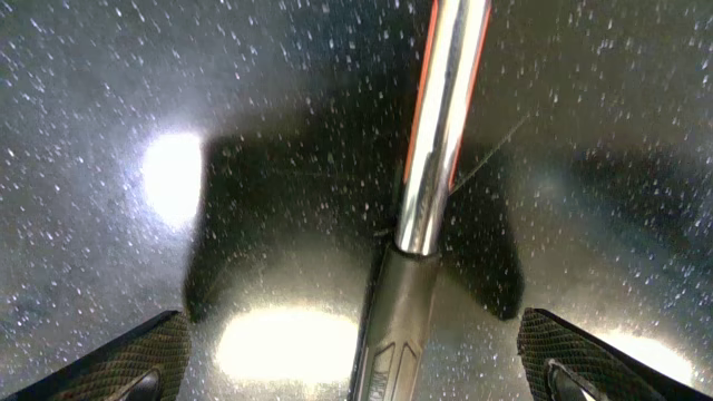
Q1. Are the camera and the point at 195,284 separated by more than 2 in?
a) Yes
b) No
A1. a

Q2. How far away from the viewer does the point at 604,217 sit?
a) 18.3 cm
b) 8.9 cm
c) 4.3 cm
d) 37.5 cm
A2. b

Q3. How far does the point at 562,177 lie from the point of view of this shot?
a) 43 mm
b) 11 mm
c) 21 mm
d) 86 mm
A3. d

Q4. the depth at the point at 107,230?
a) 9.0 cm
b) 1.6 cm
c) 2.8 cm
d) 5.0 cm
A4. a

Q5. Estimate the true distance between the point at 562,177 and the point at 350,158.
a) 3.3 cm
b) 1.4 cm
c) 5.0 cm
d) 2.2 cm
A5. c

